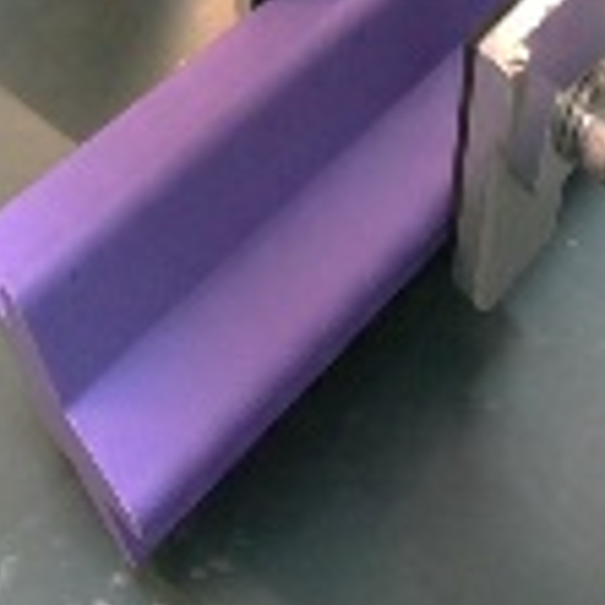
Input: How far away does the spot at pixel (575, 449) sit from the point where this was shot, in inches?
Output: 5.5 in
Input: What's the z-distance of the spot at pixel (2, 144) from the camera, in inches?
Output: 6.8 in
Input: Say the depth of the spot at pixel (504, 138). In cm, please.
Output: 11.8 cm
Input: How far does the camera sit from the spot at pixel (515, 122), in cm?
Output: 11.6 cm
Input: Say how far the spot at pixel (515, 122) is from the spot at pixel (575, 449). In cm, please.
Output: 4.7 cm
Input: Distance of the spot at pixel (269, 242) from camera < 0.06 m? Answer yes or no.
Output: no
